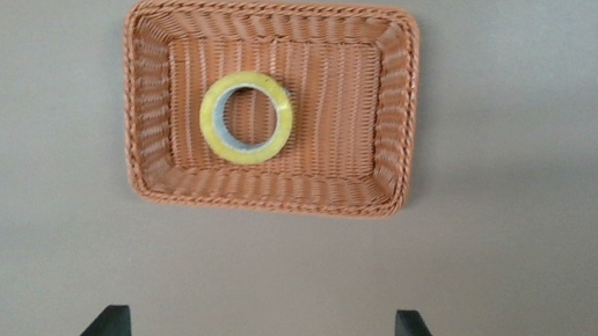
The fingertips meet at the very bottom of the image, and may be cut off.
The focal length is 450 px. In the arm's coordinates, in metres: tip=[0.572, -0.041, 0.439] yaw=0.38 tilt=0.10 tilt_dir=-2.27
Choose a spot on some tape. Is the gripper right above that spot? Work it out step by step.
Tape: at (211, 118)
Going straight down, the gripper lands at: (313, 167)
Offset right in the picture ≈ -0.122 m
Offset up in the picture ≈ 0.067 m
Picture right, in the arm's axes = (cos(yaw), sin(yaw)) = (cos(0.38), sin(0.38)) = (0.929, 0.371)
Picture up, in the arm's axes = (-sin(yaw), cos(yaw)) = (-0.371, 0.929)
Move = offset right × picture right + offset up × picture up = -0.122 × (0.929, 0.371) + 0.067 × (-0.371, 0.929) = (-0.138, 0.017) m
New position = tip + move = (0.572, -0.041) + (-0.138, 0.017) = (0.434, -0.024) m
Distance to move = √((-0.138)² + 0.017²) = 0.139 m
Lined up (within 0.02 m)? 0.139 ≥ 0.02, so no
